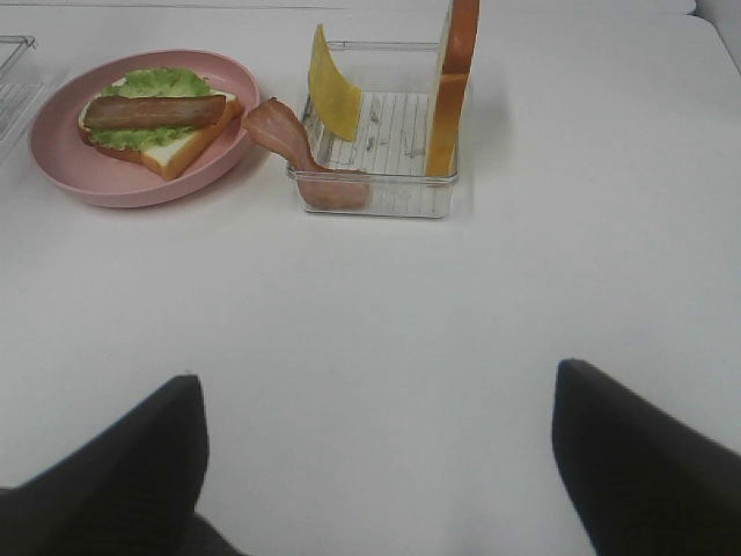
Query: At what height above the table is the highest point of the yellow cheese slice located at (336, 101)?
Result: 63 millimetres
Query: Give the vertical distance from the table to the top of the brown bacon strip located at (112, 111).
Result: 35 millimetres
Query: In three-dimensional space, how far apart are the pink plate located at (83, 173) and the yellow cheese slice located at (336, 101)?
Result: 232 millimetres
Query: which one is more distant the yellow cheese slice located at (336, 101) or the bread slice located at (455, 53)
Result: The yellow cheese slice
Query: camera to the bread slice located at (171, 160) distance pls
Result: 496 millimetres
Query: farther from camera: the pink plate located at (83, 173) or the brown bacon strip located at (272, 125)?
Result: The pink plate
